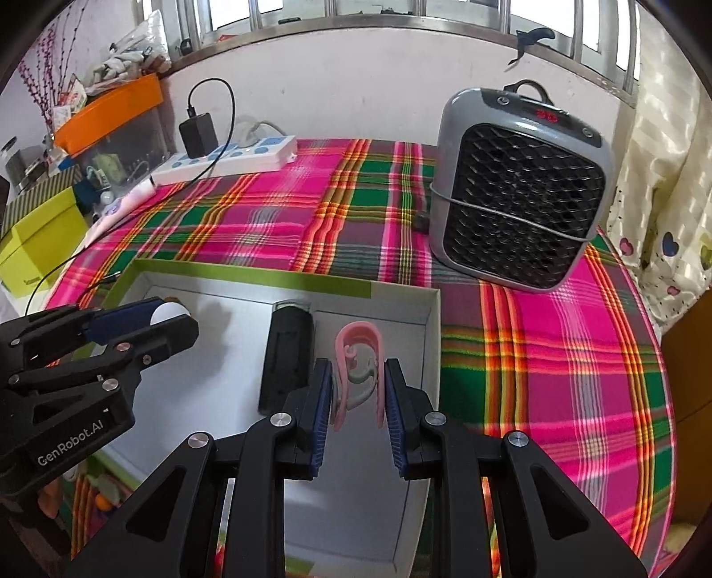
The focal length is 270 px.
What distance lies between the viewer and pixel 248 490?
47 millimetres

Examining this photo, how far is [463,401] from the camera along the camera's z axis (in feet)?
0.448

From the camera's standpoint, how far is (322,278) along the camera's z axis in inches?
5.94

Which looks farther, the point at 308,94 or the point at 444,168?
the point at 308,94

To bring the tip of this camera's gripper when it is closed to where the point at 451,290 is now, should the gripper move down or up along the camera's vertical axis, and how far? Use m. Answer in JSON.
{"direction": "up", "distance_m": 0.042}

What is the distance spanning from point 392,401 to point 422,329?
0.084 metres

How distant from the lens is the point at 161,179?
331 mm

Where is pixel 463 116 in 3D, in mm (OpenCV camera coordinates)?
(58, -96, 113)

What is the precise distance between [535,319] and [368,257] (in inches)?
5.25

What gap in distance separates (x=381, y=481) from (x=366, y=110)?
48.4cm

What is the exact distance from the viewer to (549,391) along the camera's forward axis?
13.3cm

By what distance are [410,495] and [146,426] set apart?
165 mm

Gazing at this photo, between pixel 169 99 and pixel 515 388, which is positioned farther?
pixel 169 99

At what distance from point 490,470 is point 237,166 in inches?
15.35

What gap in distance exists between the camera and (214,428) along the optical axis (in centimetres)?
13.0

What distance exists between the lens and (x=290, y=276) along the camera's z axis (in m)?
0.154

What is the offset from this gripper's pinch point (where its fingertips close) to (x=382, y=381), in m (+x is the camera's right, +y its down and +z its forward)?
(0.010, -0.003, -0.022)

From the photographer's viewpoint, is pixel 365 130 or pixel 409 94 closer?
pixel 409 94

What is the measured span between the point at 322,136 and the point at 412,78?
7.57 inches

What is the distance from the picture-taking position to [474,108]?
0.352 ft

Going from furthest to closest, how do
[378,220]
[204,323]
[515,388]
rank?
[378,220], [204,323], [515,388]

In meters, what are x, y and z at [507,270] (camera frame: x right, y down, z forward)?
(0.102, -0.018, 0.162)

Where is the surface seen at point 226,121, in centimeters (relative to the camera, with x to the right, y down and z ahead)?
(-25.2, -34.8, 41.5)

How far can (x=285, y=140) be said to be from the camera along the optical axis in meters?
0.324

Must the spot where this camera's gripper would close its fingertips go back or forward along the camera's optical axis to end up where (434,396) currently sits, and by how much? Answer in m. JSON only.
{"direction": "back", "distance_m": 0.020}

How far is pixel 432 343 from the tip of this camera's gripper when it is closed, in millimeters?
42

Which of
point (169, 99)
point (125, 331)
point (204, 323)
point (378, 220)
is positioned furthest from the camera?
point (169, 99)
